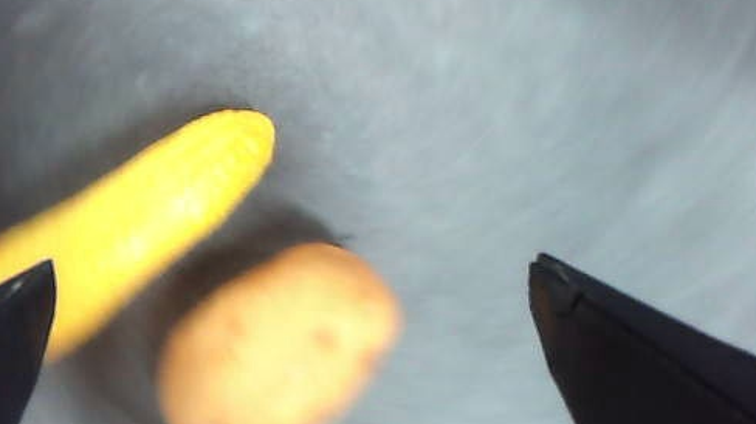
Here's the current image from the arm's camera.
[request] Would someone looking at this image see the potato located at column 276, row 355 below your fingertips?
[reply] Yes.
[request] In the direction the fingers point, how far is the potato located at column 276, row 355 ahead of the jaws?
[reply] Roughly 8.4 centimetres.
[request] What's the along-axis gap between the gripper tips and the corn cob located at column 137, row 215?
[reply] Roughly 12.6 centimetres.
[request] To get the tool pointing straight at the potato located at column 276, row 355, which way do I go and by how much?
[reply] 0.6 centimetres left, 8.2 centimetres down.
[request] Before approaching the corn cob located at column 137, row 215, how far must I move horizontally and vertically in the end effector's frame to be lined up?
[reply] 6.0 centimetres left, 5.0 centimetres down.
